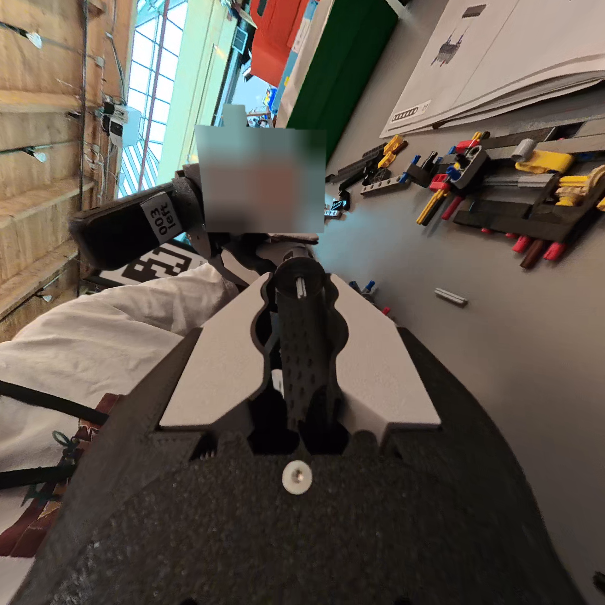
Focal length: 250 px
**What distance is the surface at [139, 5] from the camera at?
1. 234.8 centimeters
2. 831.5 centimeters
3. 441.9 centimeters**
3

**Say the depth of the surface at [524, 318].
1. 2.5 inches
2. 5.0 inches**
2

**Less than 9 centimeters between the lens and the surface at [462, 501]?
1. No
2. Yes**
2

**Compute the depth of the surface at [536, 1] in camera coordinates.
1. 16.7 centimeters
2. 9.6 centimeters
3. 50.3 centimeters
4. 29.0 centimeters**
1

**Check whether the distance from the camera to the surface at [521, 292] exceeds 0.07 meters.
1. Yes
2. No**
1

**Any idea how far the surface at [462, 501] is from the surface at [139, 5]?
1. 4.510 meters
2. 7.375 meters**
2

